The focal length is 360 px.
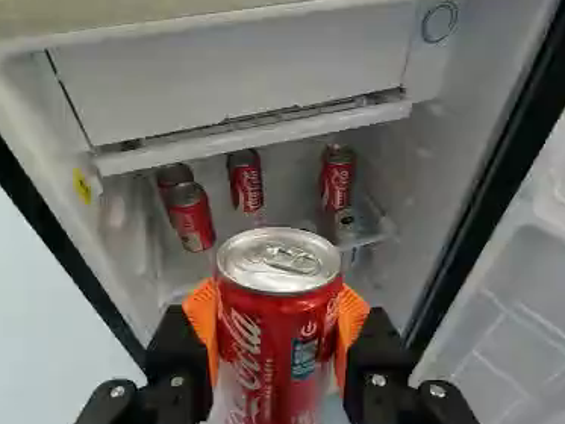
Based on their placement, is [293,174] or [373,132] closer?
[373,132]

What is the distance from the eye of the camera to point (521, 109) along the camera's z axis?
1.151 feet

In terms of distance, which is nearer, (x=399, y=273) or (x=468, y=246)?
(x=468, y=246)

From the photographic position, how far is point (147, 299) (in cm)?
46.6

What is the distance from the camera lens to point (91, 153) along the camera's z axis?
1.156 feet

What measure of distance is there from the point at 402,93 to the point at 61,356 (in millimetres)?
947

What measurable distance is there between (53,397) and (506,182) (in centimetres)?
97.0

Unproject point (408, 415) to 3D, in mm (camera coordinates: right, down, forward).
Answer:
(42, 68, 117)

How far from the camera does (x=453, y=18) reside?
38.1 centimetres

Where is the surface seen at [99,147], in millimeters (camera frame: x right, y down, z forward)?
(-180, -62, 359)

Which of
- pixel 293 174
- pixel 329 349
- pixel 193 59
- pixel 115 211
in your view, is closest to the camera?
pixel 329 349

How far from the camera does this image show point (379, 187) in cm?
62.2

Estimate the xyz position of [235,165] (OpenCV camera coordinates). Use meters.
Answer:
(-0.076, -0.072, 0.593)

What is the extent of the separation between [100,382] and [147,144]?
2.318ft

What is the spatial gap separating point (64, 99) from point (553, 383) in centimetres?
54.5

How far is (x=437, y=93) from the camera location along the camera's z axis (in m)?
0.436

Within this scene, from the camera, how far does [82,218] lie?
30.9 centimetres

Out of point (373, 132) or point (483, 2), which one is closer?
point (483, 2)

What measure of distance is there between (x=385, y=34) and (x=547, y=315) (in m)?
0.321

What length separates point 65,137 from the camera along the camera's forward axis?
30.8 centimetres

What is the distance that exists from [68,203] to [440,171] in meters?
0.415

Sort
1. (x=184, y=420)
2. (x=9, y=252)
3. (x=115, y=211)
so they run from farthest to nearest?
1. (x=9, y=252)
2. (x=115, y=211)
3. (x=184, y=420)

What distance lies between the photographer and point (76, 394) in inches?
31.37
